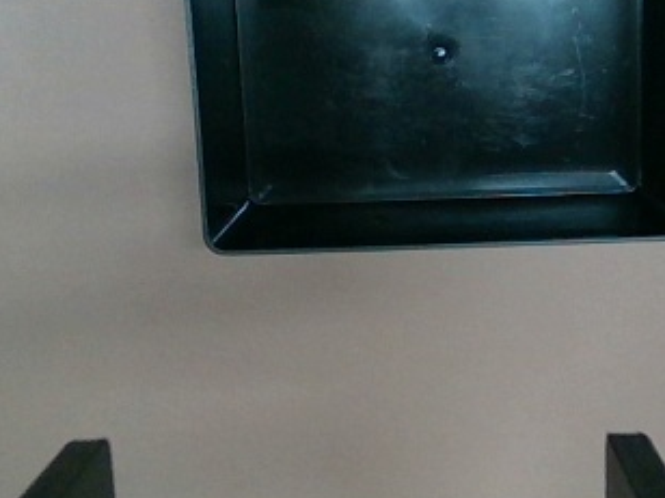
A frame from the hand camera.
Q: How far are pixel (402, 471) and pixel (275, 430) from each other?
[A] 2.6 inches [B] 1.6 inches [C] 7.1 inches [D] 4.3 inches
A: D
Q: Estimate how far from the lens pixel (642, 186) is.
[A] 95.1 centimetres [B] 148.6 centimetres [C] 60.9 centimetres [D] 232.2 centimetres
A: C
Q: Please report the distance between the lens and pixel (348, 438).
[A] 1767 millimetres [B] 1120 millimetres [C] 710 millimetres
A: C
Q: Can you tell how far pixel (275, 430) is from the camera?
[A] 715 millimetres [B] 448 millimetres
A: A
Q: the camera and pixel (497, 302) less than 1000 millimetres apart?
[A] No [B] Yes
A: B
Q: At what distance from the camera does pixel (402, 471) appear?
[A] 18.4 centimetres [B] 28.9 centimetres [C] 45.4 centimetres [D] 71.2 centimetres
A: D
